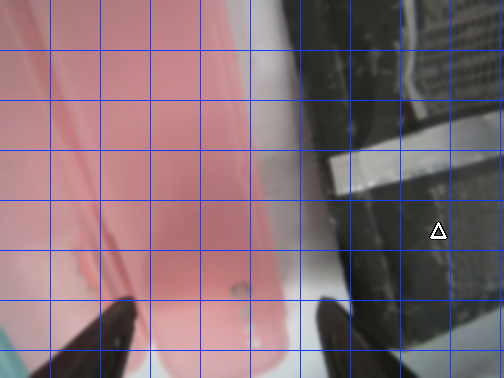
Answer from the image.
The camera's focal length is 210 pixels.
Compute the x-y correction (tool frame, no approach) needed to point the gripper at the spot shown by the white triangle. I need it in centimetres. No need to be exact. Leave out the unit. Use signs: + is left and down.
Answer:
[-9, -3]
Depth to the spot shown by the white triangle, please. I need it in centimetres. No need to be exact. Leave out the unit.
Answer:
9
